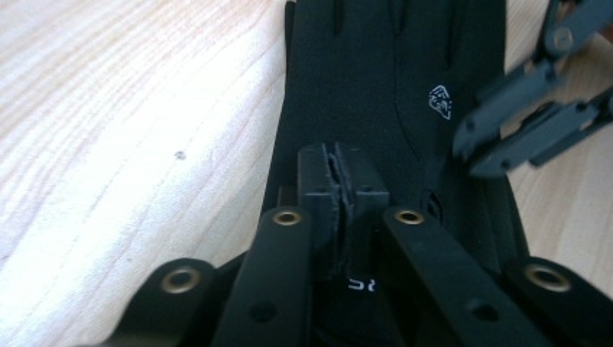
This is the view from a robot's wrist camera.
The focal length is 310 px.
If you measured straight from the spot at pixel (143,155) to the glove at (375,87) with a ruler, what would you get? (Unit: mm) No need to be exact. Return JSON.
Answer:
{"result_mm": 93}
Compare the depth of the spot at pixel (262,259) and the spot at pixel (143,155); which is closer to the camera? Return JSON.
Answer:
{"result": "spot at pixel (262,259)"}
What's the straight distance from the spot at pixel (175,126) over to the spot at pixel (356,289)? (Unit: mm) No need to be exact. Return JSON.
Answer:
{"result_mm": 92}
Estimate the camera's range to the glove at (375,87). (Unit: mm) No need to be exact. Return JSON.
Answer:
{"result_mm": 121}
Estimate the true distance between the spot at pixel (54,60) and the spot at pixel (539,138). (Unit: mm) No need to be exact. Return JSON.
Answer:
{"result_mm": 183}
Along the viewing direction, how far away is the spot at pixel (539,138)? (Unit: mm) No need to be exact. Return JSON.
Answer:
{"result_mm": 102}
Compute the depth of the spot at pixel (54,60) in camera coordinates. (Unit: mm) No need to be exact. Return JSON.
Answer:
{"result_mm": 125}
